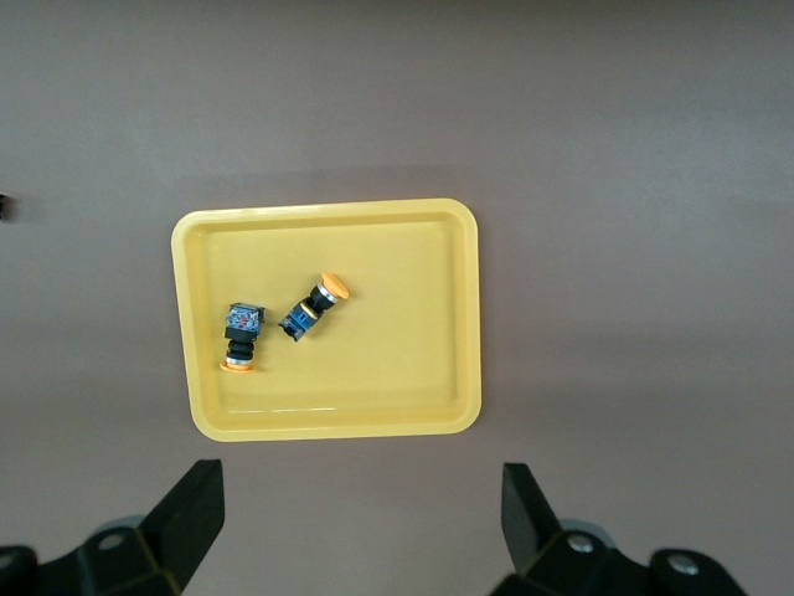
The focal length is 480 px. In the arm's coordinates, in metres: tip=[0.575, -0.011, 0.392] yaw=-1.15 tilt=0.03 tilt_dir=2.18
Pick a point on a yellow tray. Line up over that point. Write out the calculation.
Yellow tray: at (410, 323)
Spot straight below the gripper: (397, 310)
Error right in the picture ≈ 0.015 m
Error up in the picture ≈ -0.015 m
Picture right, in the arm's axes = (cos(yaw), sin(yaw)) = (cos(-1.15), sin(-1.15)) = (0.408, -0.913)
Picture up, in the arm's axes = (-sin(yaw), cos(yaw)) = (0.913, 0.408)
Move = error right × picture right + error up × picture up = 0.015 × (0.408, -0.913) + (-0.015) × (0.913, 0.408) = (-0.008, -0.020) m
New position = tip + move = (0.575, -0.011) + (-0.008, -0.020) = (0.567, -0.031) m
Length of the move = √((-0.008)² + (-0.020)²) = 0.022 m
Lined up already (within 0.02 m)? 0.022 ≥ 0.02, so no
